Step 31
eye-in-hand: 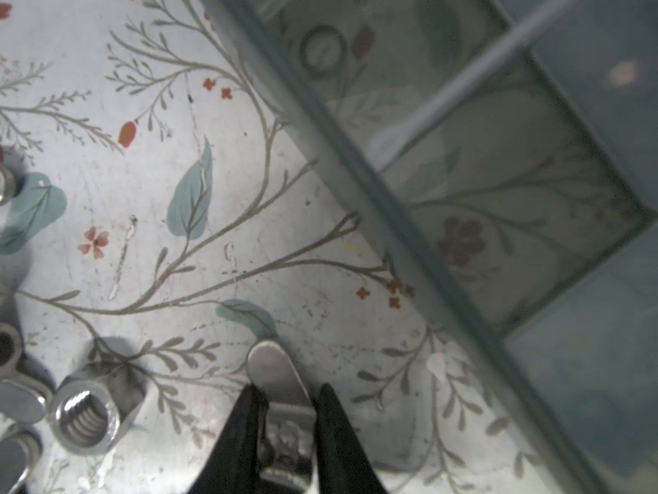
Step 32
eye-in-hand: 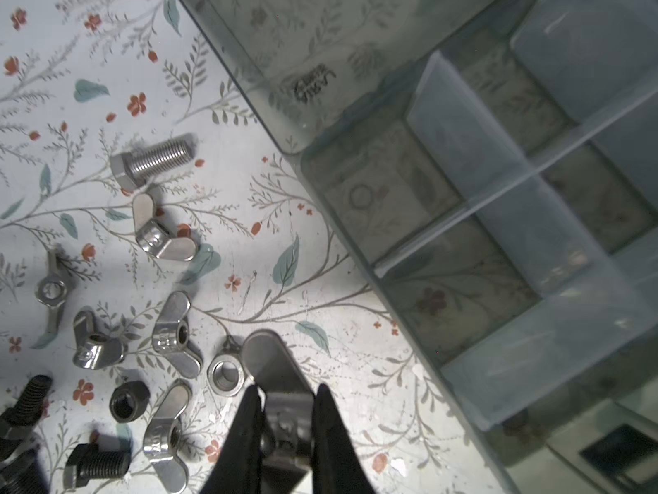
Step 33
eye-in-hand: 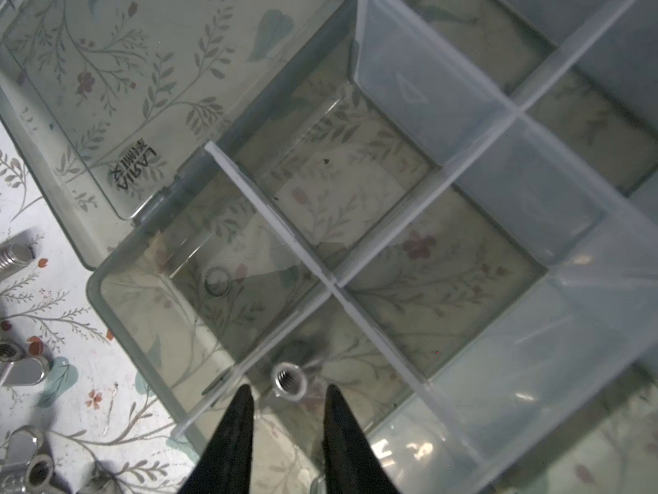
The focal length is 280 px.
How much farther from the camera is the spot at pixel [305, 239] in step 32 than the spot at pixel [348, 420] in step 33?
10.4 cm
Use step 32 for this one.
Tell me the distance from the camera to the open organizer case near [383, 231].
18.0 cm
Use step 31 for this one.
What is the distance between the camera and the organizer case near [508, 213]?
9.8 cm
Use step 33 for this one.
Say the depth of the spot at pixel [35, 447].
13.2 cm
